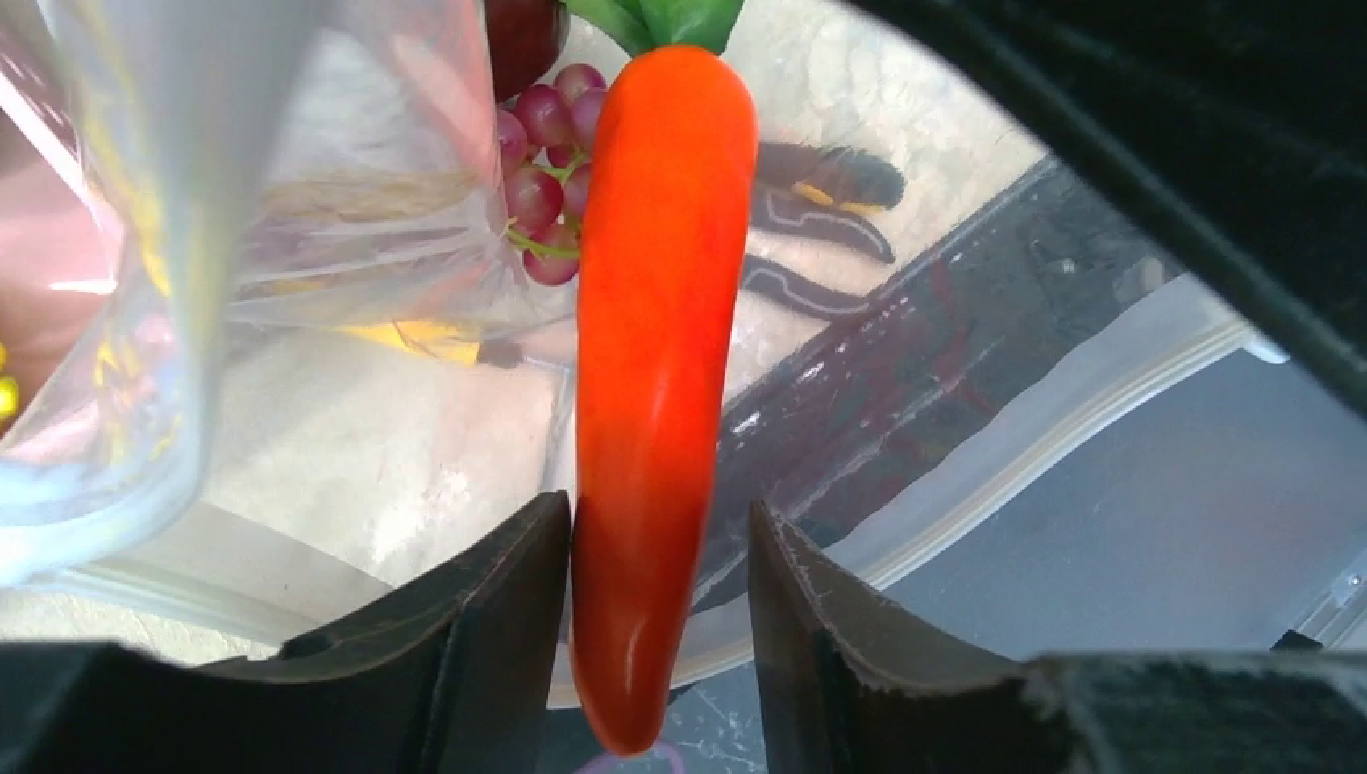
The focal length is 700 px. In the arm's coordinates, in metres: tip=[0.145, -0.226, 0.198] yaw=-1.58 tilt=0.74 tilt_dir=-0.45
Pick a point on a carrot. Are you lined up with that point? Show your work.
Carrot: at (661, 242)
Going straight down, the gripper lands at: (658, 505)
Error right in the image: about 0.000 m
Error up in the image: about 0.055 m
Image right, in the arm's axes = (cos(yaw), sin(yaw)) = (cos(-1.58), sin(-1.58)) = (-0.009, -1.000)
Image up, in the arm's axes = (-sin(yaw), cos(yaw)) = (1.000, -0.009)
Move = error right * image right + error up * image up = 0.000 * (-0.009, -1.000) + 0.055 * (1.000, -0.009) = (0.055, 0.000) m
Goal = tip + move = (0.145, -0.226) + (0.055, 0.000) = (0.200, -0.226) m
Length of the move = sqrt(0.055^2 + 0.000^2) = 0.055 m
Lined up (within 0.02 m)? 0.055 >= 0.02, so no
